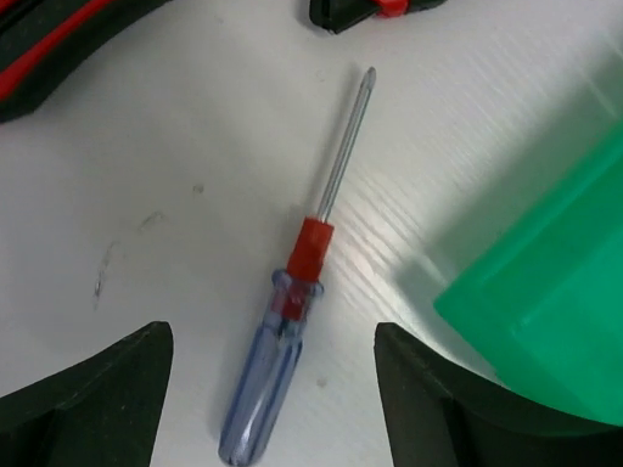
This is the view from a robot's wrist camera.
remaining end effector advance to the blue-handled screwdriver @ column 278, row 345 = 1.3 centimeters
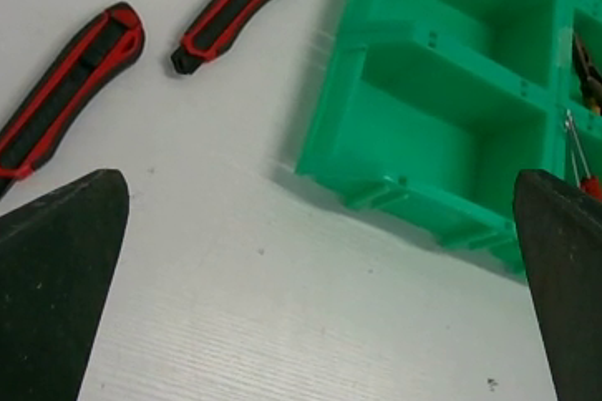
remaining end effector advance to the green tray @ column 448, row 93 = 25.5 centimeters
